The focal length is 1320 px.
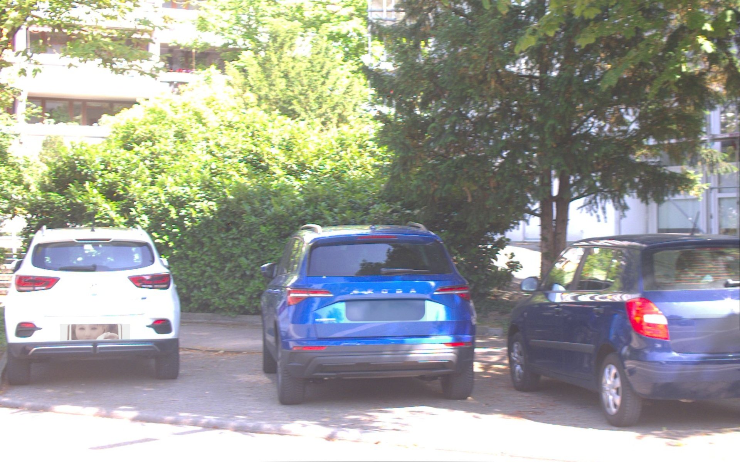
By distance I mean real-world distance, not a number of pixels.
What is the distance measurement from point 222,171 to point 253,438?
13.8 metres

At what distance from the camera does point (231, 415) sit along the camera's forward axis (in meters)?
11.1

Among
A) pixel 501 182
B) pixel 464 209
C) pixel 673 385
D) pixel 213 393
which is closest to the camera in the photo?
pixel 673 385

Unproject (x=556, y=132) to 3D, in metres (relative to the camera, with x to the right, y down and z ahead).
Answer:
(2.31, -1.14, 16.13)

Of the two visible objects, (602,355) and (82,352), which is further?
(82,352)

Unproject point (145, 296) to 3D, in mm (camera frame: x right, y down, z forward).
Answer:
(-2246, 703, 13362)

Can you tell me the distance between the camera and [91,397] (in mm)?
12534

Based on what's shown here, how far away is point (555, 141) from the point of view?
16346 mm

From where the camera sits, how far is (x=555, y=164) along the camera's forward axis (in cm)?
1638

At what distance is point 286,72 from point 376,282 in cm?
3247

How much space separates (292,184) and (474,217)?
3623 millimetres

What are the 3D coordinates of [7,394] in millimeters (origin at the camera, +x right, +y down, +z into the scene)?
(-3430, 1594, 12572)

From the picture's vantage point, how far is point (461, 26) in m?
15.8

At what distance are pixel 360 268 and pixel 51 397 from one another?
331cm

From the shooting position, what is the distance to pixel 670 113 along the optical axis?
1644 cm

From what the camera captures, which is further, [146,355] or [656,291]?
[146,355]

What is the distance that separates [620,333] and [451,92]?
7.35m

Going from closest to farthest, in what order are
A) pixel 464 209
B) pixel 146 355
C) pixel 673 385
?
pixel 673 385 → pixel 146 355 → pixel 464 209

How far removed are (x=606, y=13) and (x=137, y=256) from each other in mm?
5565

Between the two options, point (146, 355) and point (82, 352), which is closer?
point (82, 352)

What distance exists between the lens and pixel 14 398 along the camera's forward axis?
486 inches

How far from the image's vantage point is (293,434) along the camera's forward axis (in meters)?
10.5

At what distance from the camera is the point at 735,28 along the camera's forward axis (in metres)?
14.4
